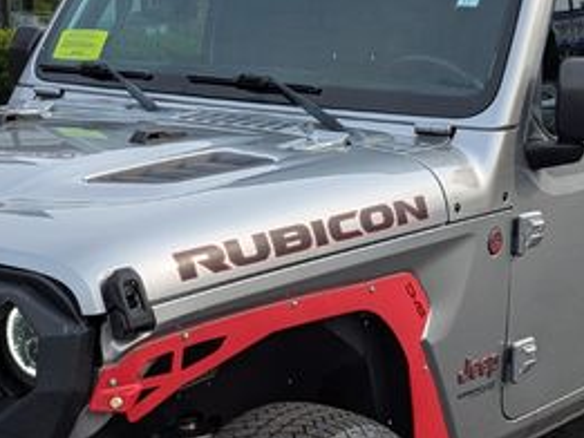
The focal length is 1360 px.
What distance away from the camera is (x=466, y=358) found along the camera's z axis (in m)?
3.45

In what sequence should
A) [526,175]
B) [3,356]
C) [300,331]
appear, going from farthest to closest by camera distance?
1. [526,175]
2. [300,331]
3. [3,356]

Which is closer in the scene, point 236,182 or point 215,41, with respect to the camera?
point 236,182

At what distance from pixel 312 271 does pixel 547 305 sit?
3.66ft

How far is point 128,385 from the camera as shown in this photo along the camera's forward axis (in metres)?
2.46

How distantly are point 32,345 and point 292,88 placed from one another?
1.54 meters

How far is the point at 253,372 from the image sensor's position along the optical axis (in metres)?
3.09

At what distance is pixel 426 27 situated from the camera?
380 centimetres

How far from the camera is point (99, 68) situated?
4227 mm

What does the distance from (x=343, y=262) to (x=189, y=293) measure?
0.51 m

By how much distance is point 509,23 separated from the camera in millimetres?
3712

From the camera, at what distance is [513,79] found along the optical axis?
11.9 ft

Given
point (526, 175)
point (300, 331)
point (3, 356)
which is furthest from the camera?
point (526, 175)

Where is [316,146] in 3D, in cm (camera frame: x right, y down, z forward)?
(6, -18, 347)

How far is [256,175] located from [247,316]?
0.45m

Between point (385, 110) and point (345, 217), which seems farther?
point (385, 110)

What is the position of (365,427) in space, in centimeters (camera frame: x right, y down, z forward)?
(16, 44, 287)

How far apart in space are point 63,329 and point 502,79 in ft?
5.44

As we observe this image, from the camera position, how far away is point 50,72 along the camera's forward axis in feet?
14.4

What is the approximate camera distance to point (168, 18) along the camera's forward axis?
13.8 ft

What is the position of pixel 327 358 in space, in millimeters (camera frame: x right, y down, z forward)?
(85, 332, 3225)

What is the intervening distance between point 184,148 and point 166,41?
2.87 feet

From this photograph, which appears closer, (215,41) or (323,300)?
(323,300)
